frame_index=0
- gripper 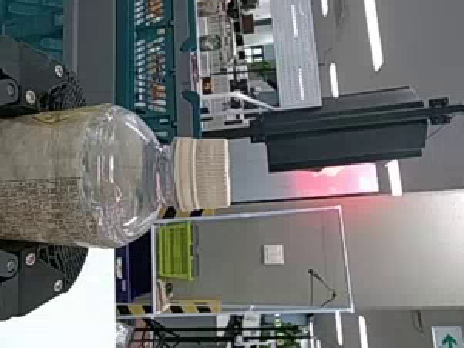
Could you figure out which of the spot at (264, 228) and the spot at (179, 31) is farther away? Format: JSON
{"answer": "spot at (264, 228)"}
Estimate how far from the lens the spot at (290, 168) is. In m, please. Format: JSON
{"answer_m": 1.66}
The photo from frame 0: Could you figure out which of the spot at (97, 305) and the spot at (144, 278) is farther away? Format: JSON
{"answer": "spot at (144, 278)"}
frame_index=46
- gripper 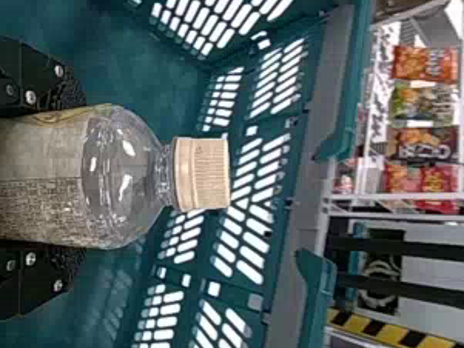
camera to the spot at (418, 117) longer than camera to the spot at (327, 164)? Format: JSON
{"answer": true}
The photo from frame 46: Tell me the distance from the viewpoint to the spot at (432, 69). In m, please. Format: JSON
{"answer_m": 1.33}
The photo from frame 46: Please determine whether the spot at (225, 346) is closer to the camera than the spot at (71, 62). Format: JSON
{"answer": true}
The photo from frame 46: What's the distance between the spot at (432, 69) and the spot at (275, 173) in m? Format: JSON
{"answer_m": 1.31}
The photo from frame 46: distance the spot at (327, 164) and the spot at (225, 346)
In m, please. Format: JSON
{"answer_m": 0.18}
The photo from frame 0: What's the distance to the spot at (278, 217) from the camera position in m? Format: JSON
{"answer_m": 2.26}
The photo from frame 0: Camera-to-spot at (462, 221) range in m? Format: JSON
{"answer_m": 2.12}
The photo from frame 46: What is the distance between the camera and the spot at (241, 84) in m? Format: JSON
{"answer_m": 0.42}
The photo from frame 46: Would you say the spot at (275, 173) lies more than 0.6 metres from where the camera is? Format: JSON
{"answer": false}
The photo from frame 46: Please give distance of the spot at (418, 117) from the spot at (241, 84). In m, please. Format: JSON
{"answer_m": 1.12}
